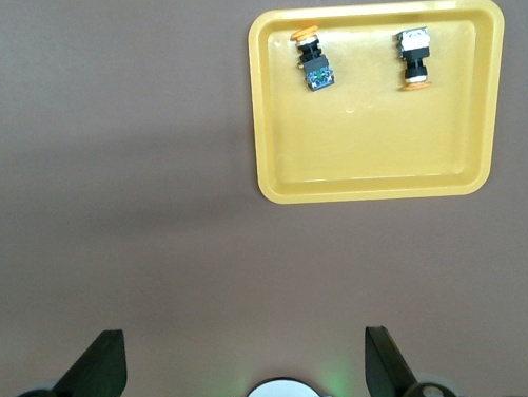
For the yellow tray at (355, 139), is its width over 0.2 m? yes
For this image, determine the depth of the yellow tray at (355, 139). approx. 0.597 m
